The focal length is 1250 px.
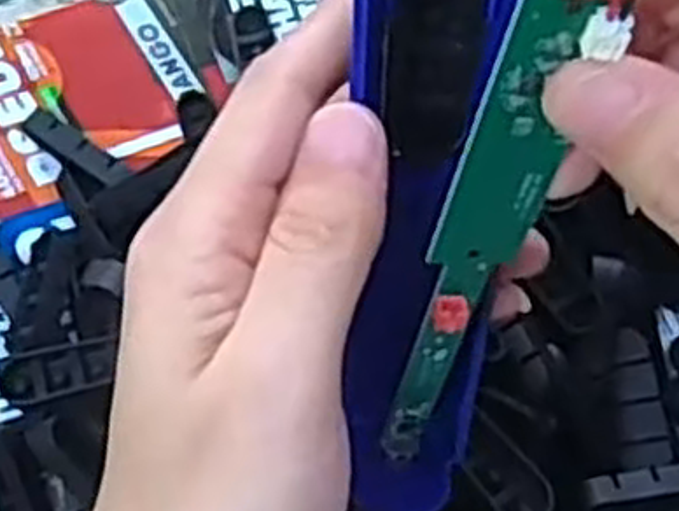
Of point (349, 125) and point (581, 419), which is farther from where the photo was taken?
point (581, 419)

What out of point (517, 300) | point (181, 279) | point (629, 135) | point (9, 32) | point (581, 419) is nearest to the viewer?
point (629, 135)

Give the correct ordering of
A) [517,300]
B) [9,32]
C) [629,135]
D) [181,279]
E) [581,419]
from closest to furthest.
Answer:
[629,135] < [181,279] < [517,300] < [581,419] < [9,32]

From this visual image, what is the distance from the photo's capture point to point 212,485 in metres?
0.230

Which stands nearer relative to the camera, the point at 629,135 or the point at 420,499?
the point at 629,135

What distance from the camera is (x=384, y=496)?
1.002ft

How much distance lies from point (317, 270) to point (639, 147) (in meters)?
0.063

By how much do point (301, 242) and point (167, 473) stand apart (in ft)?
0.167

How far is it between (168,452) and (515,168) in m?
0.086

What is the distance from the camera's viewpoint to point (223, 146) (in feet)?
0.828

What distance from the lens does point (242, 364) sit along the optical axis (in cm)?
23.2

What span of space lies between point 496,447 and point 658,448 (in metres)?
0.067

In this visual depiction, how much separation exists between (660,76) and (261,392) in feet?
0.294

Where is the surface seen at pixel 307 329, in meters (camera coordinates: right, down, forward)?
(-0.006, 0.014, 0.233)

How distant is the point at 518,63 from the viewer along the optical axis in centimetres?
22.3

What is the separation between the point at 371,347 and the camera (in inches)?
12.13

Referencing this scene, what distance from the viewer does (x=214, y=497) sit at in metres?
0.229

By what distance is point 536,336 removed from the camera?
14.80 inches

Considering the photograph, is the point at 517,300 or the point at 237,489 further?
the point at 517,300

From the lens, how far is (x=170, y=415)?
23.3cm

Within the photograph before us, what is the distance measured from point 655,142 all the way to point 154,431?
0.342 ft

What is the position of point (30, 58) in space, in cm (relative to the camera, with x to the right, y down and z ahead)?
(-11.3, -7.2, 45.7)

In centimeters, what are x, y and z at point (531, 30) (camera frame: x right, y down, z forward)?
(3.3, -3.8, 21.7)
